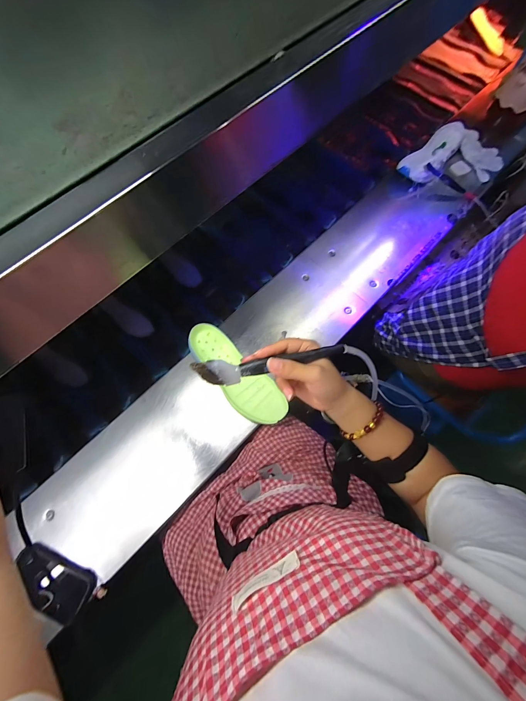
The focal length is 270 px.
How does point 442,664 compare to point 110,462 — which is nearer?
point 442,664

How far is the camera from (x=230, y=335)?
691 mm

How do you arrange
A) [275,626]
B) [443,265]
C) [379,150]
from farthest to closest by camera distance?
[379,150], [443,265], [275,626]

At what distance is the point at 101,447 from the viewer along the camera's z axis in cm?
60.5

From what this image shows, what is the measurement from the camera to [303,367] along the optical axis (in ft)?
0.968

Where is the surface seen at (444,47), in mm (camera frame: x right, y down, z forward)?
(750, -1250, 1124)

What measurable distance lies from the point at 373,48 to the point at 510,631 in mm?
1053

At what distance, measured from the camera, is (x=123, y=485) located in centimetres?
63.6

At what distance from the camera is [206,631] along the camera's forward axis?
0.224 meters

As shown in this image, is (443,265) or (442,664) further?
(443,265)

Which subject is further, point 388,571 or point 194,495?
point 194,495

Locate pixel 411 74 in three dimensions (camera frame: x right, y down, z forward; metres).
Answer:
(0.628, -1.171, 1.154)

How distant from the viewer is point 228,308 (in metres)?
0.757

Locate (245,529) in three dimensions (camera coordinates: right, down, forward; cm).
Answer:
(-2.9, 29.5, 44.9)

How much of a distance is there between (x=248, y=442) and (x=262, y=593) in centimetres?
40.3

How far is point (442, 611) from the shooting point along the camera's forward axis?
0.168 meters

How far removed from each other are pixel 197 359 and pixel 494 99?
126.9 cm

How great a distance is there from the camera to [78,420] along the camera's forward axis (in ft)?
2.347

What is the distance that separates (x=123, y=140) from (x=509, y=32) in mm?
1471

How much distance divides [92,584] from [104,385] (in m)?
0.399

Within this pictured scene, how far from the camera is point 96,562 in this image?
0.607 metres

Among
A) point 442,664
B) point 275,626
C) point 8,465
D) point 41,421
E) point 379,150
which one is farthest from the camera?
point 379,150

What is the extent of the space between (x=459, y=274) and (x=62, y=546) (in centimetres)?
102.9
